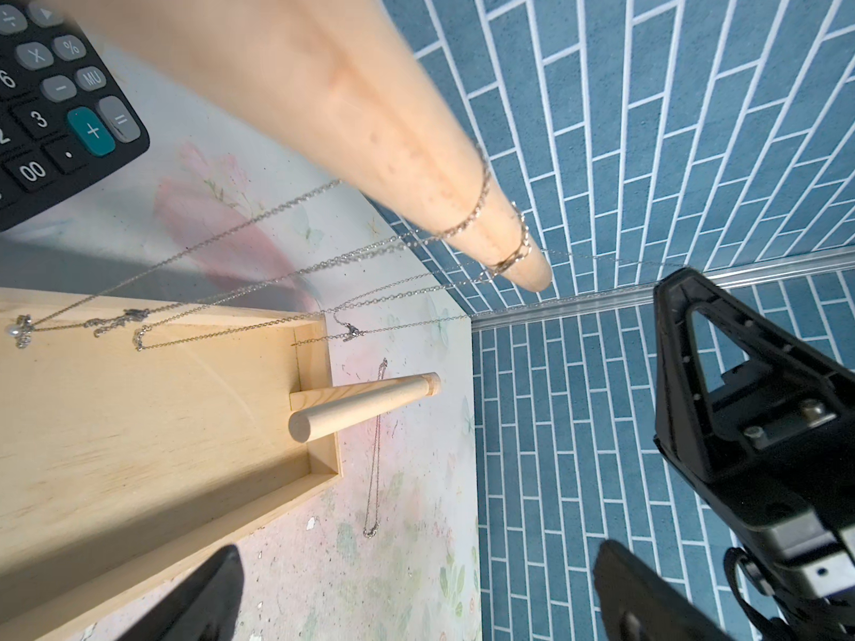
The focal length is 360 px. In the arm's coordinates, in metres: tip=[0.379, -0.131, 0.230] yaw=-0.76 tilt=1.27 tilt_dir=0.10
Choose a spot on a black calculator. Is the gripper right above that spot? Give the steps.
Black calculator: pixel (30, 125)
Spot straight below the gripper: (38, 518)
Offset right in the picture ≈ -0.057 m
Offset up in the picture ≈ 0.182 m
Picture right, in the arm's axes = (cos(yaw), sin(yaw)) = (cos(-0.76), sin(-0.76)) = (0.725, -0.689)
Picture up, in the arm's axes = (-sin(yaw), cos(yaw)) = (0.689, 0.725)
Move = offset right · picture right + offset up · picture up = -0.057 · (0.725, -0.689) + 0.182 · (0.689, 0.725) = (0.084, 0.171) m
Target = tip + move = (0.379, -0.131) + (0.084, 0.171) = (0.463, 0.040) m
Distance to move = √(0.084² + 0.171²) = 0.191 m
Lined up (within 0.02 m)? 0.191 ≥ 0.02, so no
